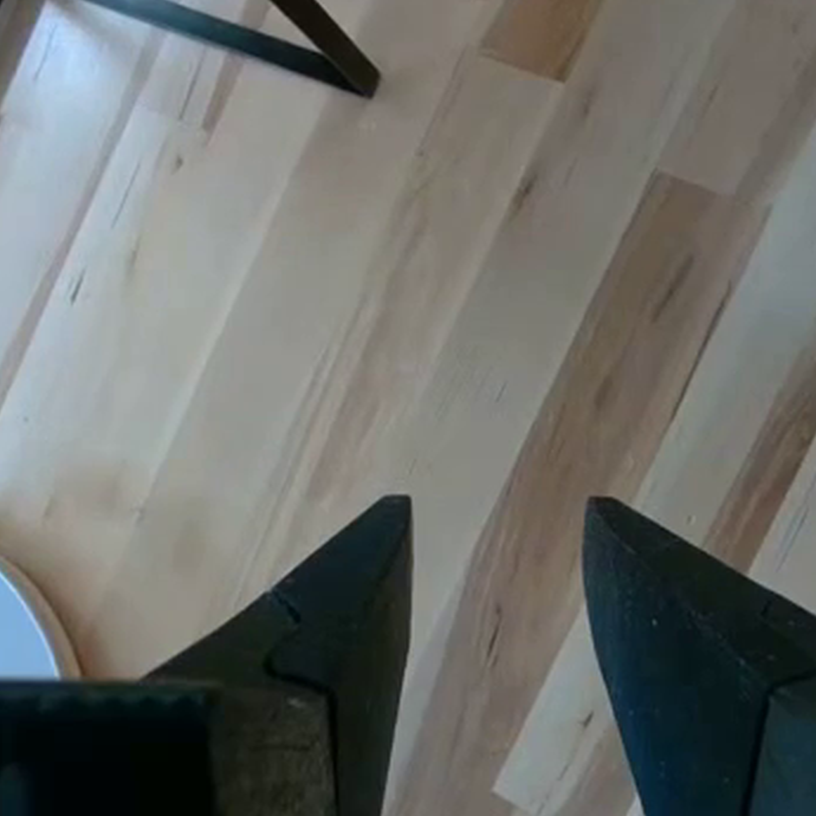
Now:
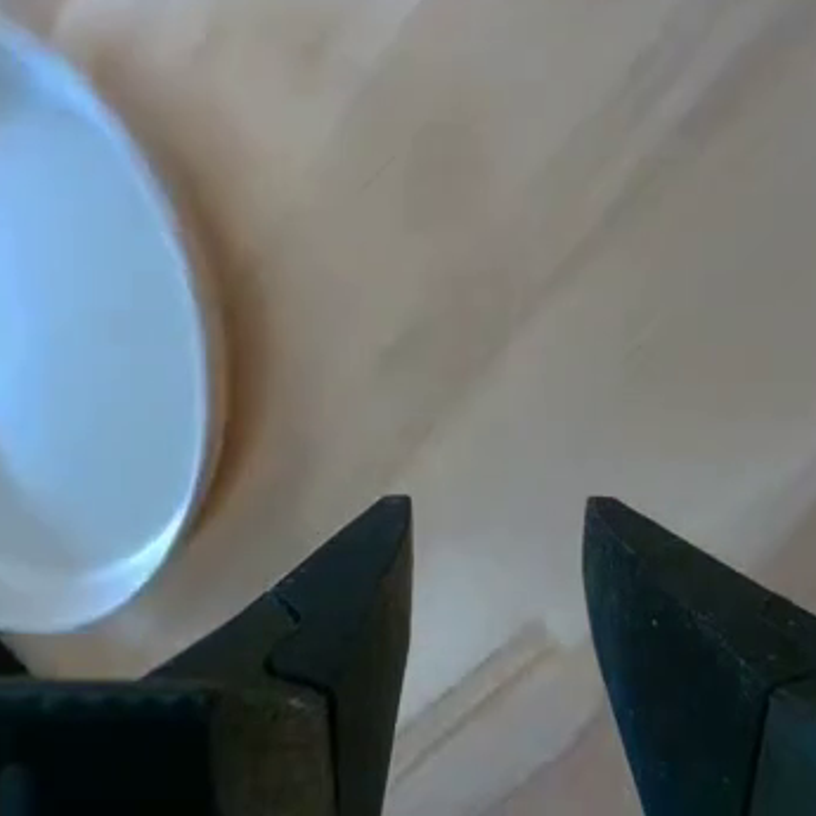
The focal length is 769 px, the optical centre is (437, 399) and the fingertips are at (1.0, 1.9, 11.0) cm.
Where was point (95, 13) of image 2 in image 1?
out of view
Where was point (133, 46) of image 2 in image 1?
[5, 516]
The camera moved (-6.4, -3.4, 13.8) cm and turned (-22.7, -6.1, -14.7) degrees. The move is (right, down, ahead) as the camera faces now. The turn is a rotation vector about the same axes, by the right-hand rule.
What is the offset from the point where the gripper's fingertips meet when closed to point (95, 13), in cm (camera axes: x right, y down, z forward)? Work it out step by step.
In image 1: out of view, so can't triangulate
Estimated depth ≈ 21.2 cm
Right of the camera ≈ -9.6 cm
Down from the camera ≈ -10.8 cm
From the fingertips = (right, down, depth) - fingertips = (-9.6, -10.8, 21.2) - (1.0, 1.9, 11.0) = (-10.6, -12.7, 10.2) cm
Would closing now pinch that exact spot? no
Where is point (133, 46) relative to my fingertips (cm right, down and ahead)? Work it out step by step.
In image 1: (5, 516)
Lens distortion: too large to triangulate
Estimated depth ≈ 21.0 cm
Right of the camera ≈ -8.4 cm
Down from the camera ≈ -9.8 cm
From the fingertips = (right, down, depth) - fingertips = (-8.4, -9.8, 21.0) - (1.0, 1.9, 11.0) = (-9.4, -11.7, 10.0) cm
Would closing now pinch that exact spot? no
